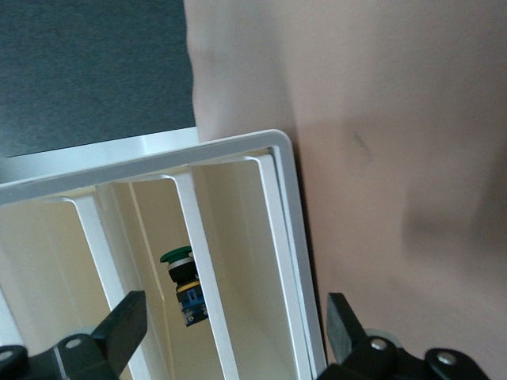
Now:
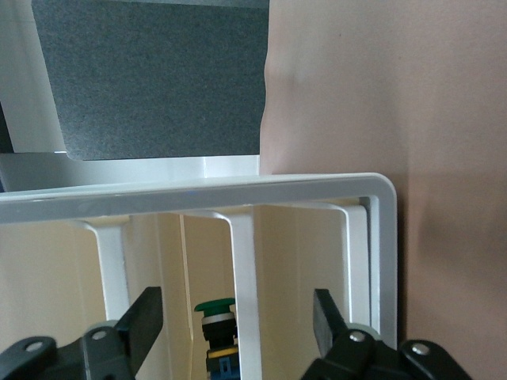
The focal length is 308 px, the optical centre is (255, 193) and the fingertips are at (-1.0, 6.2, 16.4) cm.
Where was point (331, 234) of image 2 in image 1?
[252, 181]
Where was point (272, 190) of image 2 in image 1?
[201, 152]
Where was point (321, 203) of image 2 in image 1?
[240, 157]
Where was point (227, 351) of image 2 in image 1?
[192, 284]
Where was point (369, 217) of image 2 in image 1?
[275, 162]
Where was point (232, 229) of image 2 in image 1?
[177, 184]
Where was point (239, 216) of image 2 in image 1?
[181, 174]
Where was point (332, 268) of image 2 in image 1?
[258, 211]
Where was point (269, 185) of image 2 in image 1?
[201, 148]
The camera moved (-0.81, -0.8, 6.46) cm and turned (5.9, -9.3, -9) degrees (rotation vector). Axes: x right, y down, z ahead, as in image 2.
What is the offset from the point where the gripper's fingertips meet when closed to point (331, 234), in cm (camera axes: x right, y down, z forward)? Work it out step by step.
Same point in image 1: (252, 181)
Lens distortion: small
Corrected for the turn = (252, 181) rotated by (-5.9, 9.3, 9) degrees = (302, 216)
Shift in x = 302 - 331 = -29 px
Pixels from centre = 302 - 255 = 47 px
Depth = (focal length · move right - pixels from centre · move ahead) / shift = (308 · (-0.81) - 47 · 6.46) / (-29) = (-249.48 - 303.62) / (-29) = -553.1 / (-29) = 19.1 cm
Right of the camera = (x - centre x) · depth / focal length = (331 - 255) · 19.1 / 308 = 4.7 cm
Down from the camera = (y - centre y) · depth / focal length = (234 - 193) · 19.1 / 308 = 2.5 cm
From the fingertips = (right, down, depth) - fingertips = (4.7, 2.5, 19.1) - (-1.0, 6.2, 16.4) = (5.7, -3.7, 2.7) cm
Would closing now pinch that exact spot? no
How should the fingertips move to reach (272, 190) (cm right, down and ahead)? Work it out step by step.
Same point in image 1: (201, 152)
Lens distortion: small
Corrected for the turn = (201, 152) rotated by (-5.9, 9.3, 9) degrees = (256, 180)
Shift in x = 256 - 272 = -16 px
Pixels from centre = 256 - 255 = 1 px
Depth = (focal length · move right - pixels from centre · move ahead) / shift = (308 · (-0.81) - 1 · 6.46) / (-16) = (-249.48 - 6.46) / (-16) = -255.94 / (-16) = 16.0 cm
Right of the camera = (x - centre x) · depth / focal length = (272 - 255) · 16.0 / 308 = 0.9 cm
Down from the camera = (y - centre y) · depth / focal length = (190 - 193) · 16.0 / 308 = -0.2 cm
From the fingertips = (right, down, depth) - fingertips = (0.9, -0.2, 16.0) - (-1.0, 6.2, 16.4) = (1.9, -6.4, -0.4) cm
Would closing now pinch that exact spot? no
